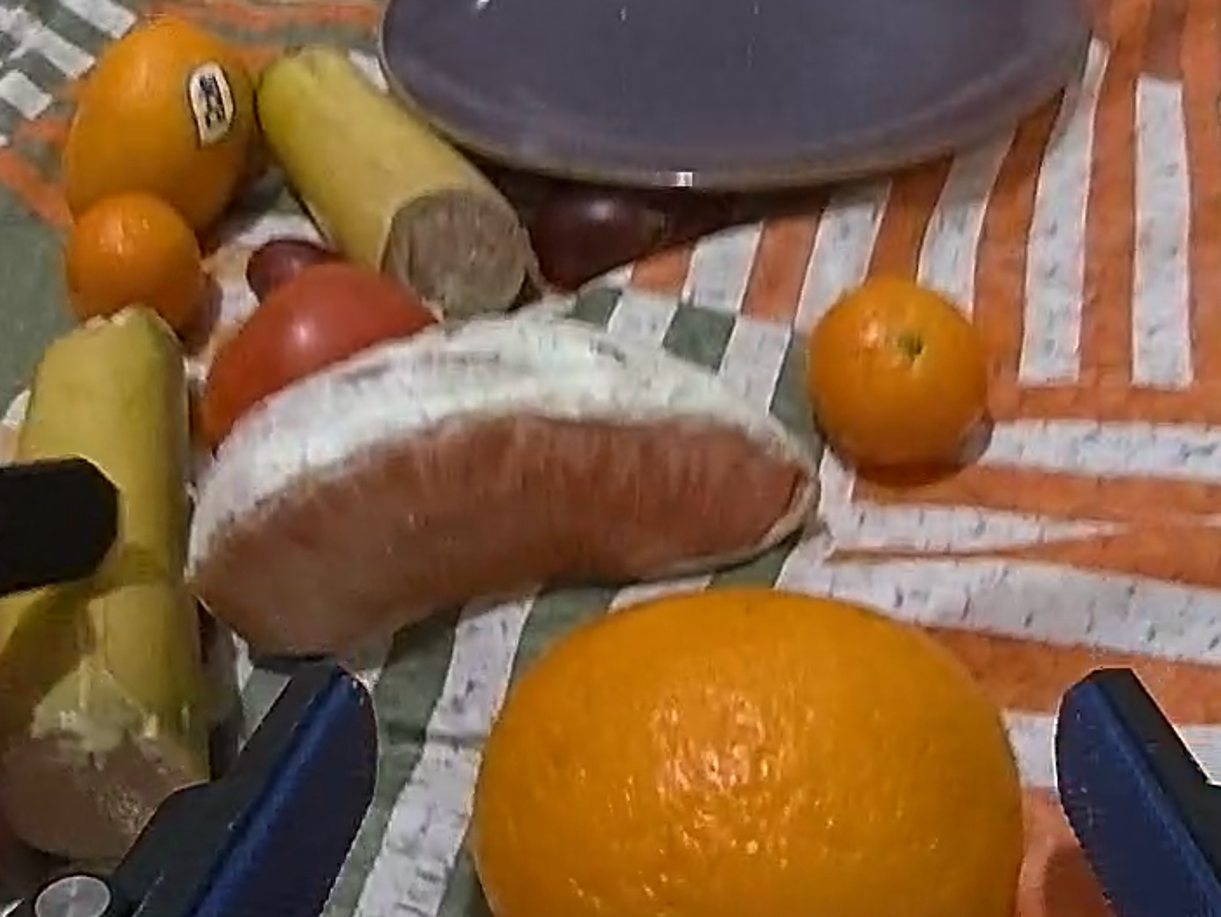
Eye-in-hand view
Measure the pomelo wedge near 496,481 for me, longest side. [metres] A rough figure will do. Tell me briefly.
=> Somewhere around 0.09 metres.
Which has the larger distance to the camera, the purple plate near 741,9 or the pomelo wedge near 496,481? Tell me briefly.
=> It would be the purple plate.
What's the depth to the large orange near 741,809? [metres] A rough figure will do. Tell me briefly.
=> Somewhere near 0.10 metres.
